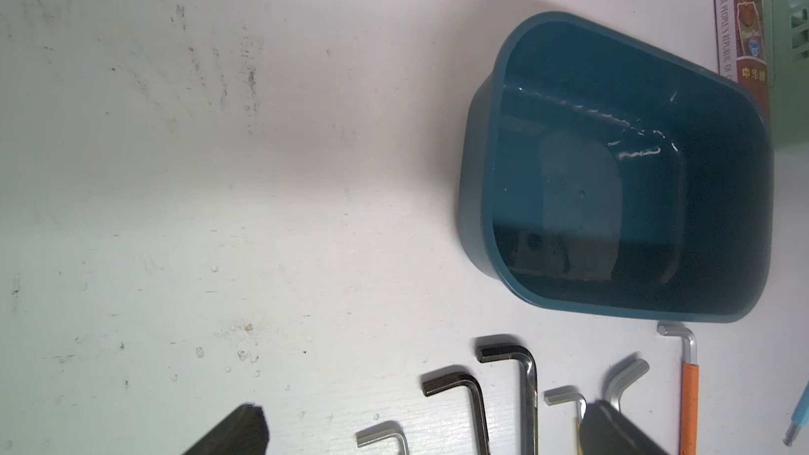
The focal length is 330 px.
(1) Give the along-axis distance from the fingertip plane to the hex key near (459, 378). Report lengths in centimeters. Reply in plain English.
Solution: Along the tool axis, the hex key near (459, 378) sits beyond the tool tip by 10.1 centimeters.
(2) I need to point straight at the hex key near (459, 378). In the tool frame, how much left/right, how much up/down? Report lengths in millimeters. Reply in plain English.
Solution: The sideways and vertical offset from the gripper's axis to the hex key near (459, 378) is 23 millimeters to the right and 104 millimeters down.
